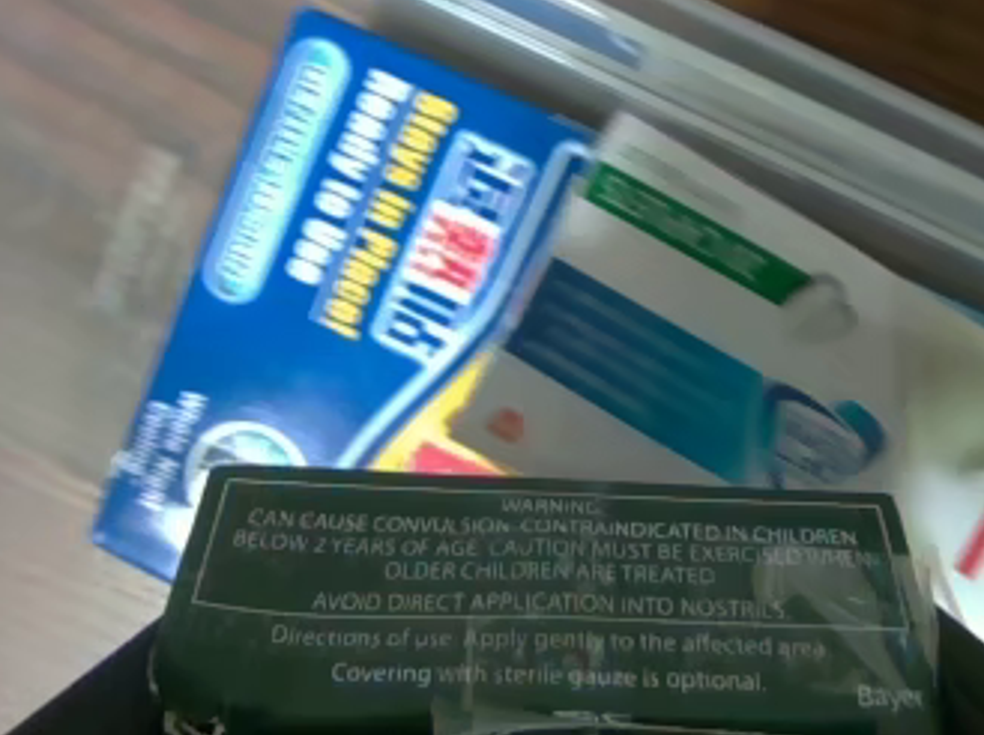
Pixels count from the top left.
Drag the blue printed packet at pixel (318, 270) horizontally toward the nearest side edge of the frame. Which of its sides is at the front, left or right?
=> left
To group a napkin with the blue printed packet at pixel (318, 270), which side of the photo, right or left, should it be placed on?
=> left
